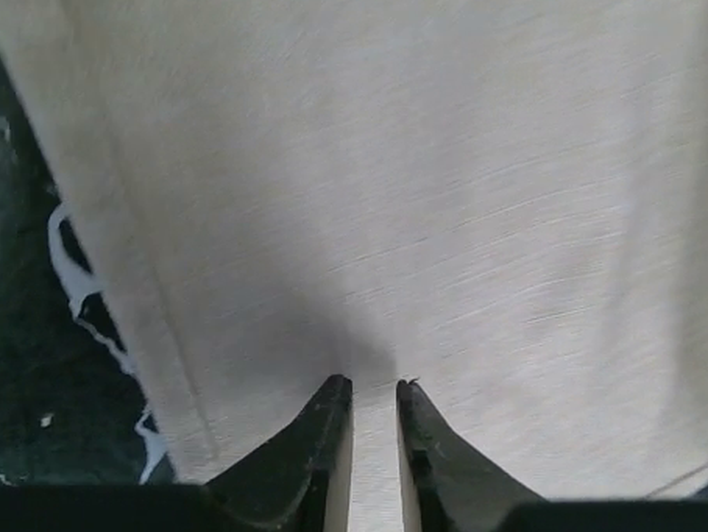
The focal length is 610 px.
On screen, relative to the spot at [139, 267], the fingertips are lower.
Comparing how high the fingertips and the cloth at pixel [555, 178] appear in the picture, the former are lower.
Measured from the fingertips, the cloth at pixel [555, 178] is 72 mm away.
